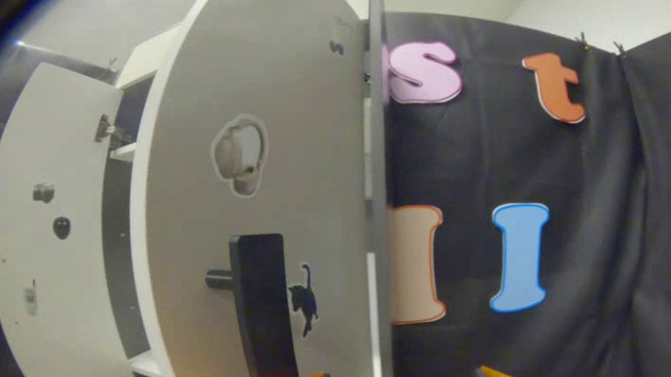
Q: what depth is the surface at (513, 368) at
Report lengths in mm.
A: The camera is 571 mm from the surface at (513, 368).
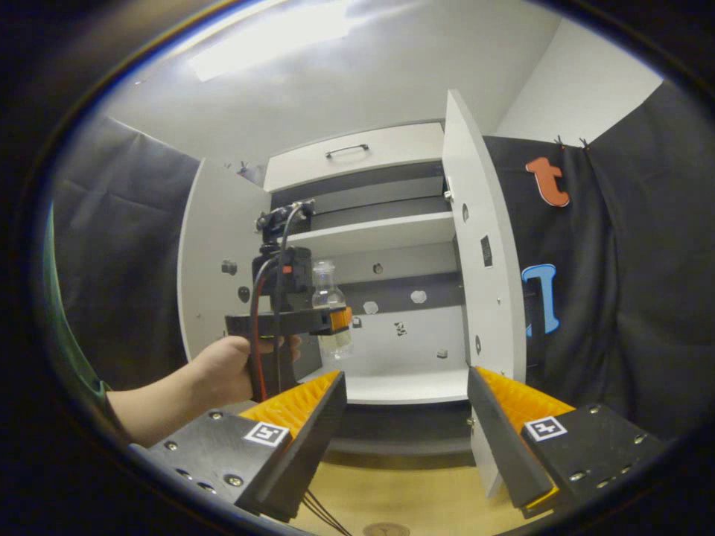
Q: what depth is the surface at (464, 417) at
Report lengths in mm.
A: The camera is 624 mm from the surface at (464, 417).
